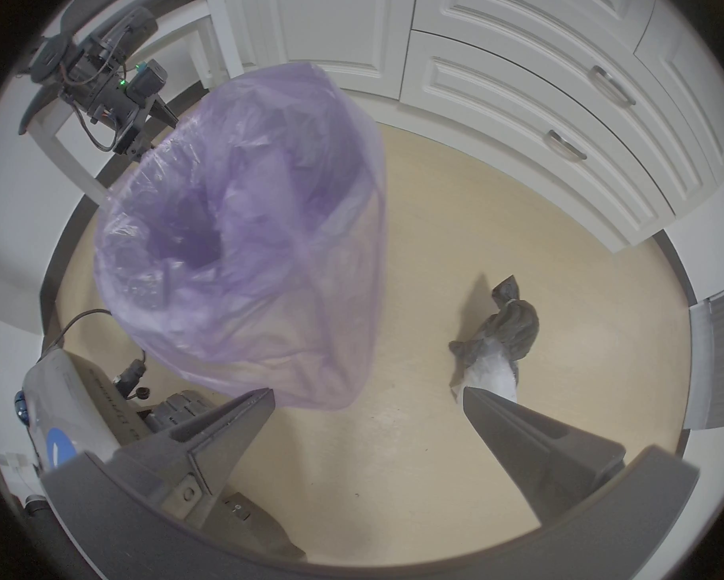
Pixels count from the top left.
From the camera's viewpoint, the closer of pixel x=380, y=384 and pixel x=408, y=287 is pixel x=380, y=384.
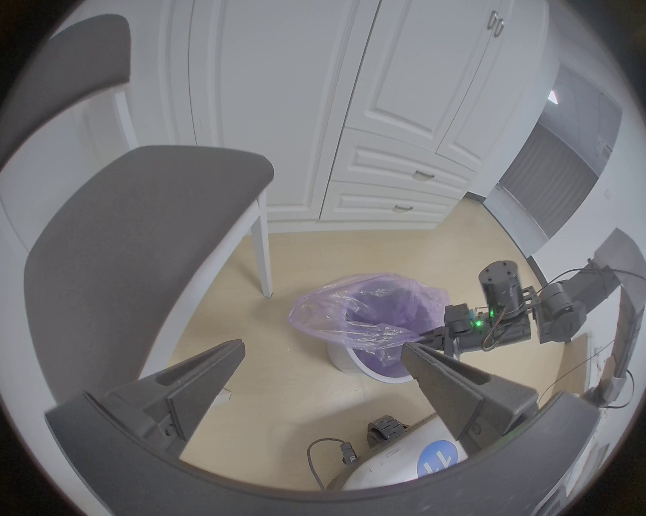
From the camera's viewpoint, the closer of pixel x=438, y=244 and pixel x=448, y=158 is pixel x=448, y=158.
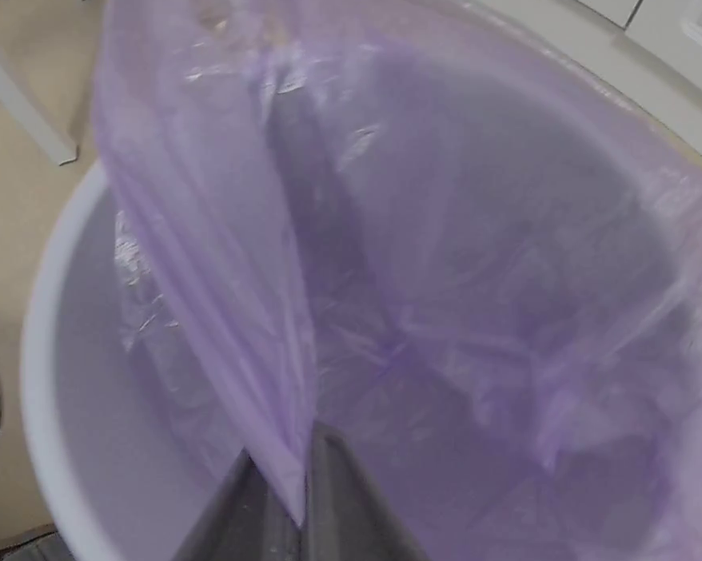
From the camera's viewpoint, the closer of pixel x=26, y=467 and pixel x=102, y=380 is pixel x=102, y=380.
